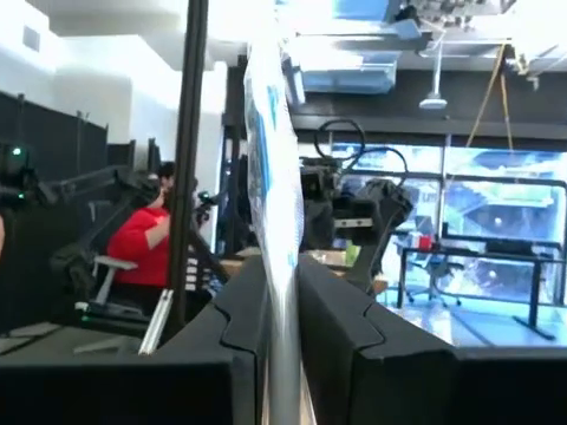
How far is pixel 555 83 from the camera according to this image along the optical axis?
4352mm

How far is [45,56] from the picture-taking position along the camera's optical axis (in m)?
3.44

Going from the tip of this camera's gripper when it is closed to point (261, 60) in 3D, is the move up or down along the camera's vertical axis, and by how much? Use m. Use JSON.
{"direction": "up", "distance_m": 0.065}

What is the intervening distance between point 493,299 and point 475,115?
6.609 feet

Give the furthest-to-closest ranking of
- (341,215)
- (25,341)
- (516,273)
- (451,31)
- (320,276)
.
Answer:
(516,273) → (451,31) → (25,341) → (341,215) → (320,276)

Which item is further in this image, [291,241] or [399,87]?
[399,87]

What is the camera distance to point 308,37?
11.158 feet

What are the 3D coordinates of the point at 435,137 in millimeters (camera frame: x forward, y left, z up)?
(4556, -1727, 861)

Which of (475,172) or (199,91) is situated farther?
(475,172)

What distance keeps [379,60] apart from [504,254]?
7.838 feet

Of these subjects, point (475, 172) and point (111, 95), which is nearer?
point (111, 95)

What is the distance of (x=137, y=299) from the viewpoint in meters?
2.18

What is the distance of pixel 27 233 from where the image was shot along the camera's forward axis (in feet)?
9.00

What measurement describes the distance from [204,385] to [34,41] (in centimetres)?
429.8

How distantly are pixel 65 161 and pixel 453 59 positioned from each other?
3.88m

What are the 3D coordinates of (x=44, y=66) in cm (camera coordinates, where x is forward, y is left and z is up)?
(342.8, 227.2, 138.8)

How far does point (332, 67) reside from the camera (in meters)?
3.92

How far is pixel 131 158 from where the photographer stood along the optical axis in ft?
12.62

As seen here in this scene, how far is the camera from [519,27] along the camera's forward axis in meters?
3.53

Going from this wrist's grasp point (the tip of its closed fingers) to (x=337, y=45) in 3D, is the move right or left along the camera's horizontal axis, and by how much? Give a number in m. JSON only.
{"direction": "right", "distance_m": 0.474}

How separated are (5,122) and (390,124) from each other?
375.8 centimetres

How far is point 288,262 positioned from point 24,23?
4.22 m

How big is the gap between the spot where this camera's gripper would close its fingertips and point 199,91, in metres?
0.73

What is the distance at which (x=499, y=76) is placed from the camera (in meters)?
4.40

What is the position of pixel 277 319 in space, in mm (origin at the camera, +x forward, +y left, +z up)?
(89, 2, -24)

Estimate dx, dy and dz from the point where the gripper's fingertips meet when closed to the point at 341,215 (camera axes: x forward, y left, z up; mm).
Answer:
(432, -79, 14)

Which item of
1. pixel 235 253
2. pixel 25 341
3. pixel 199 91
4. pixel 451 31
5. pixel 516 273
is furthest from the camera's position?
pixel 516 273
